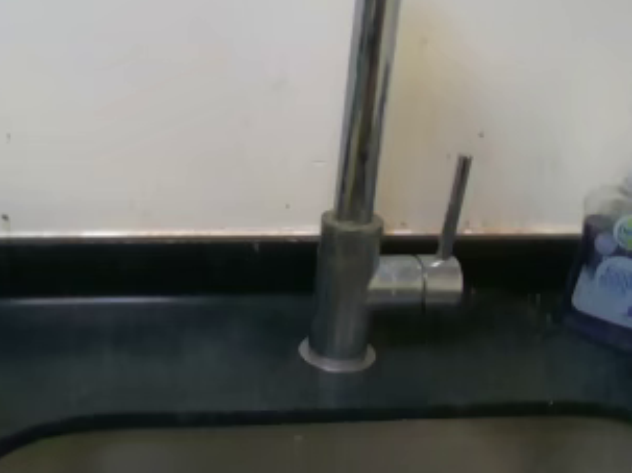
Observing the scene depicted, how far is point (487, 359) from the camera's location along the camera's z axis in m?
0.416

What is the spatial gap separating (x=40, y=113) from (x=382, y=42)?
0.222m

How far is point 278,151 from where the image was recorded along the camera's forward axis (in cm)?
47.2

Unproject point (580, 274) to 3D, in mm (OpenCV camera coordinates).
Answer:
(172, 26, 471)

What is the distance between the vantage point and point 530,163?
50.8 cm

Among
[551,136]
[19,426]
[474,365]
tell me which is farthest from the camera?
[551,136]

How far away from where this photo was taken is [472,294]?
1.614ft

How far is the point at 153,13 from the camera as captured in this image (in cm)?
42.7

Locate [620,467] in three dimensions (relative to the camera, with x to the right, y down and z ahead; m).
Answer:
(0.158, 0.122, 0.368)

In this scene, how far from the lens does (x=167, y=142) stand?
1.491ft

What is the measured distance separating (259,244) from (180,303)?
68 millimetres

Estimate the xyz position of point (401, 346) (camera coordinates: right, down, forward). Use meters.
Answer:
(0.051, 0.068, 0.419)

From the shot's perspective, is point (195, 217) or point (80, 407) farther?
point (195, 217)

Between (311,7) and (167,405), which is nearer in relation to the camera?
(167,405)

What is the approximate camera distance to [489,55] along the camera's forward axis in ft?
1.561

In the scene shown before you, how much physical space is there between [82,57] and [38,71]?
2.9cm

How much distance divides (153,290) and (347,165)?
17.0 centimetres

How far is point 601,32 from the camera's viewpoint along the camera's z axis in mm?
486

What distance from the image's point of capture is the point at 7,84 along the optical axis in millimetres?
421

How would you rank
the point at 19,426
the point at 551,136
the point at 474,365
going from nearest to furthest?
the point at 19,426 → the point at 474,365 → the point at 551,136

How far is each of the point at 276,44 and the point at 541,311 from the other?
25.0cm

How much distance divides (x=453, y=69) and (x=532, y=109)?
0.213 feet

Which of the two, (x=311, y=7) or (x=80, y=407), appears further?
(x=311, y=7)
